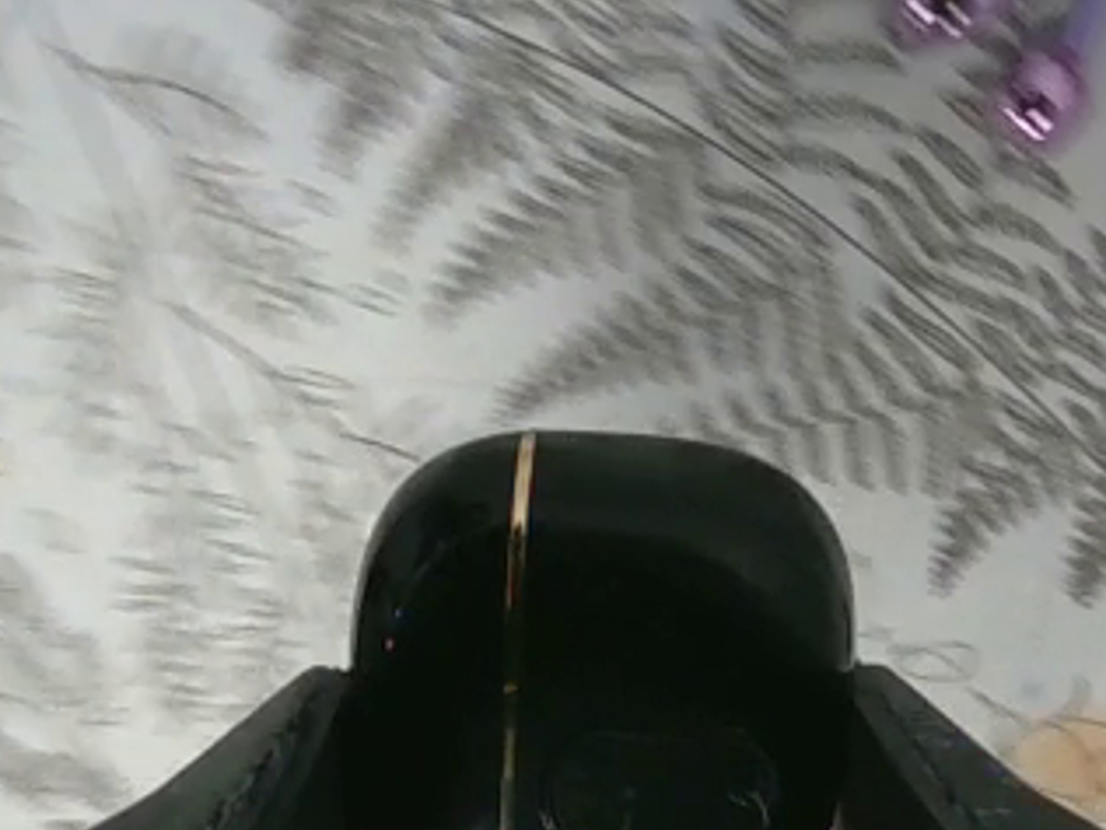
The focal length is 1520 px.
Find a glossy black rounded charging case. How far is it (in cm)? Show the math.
Location: (596, 705)
Edges: (350, 691), (846, 719)
Span in the image = √((846 - 350)² + (719 - 691)²) = 497 px
True span ≈ 4.2 cm
Distance from the camera = focal length × true span / span in the image = 1520 × 4.2 / 497 = 12.8 cm
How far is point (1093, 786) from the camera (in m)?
0.217
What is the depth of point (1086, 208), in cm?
19.6
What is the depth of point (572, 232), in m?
0.212
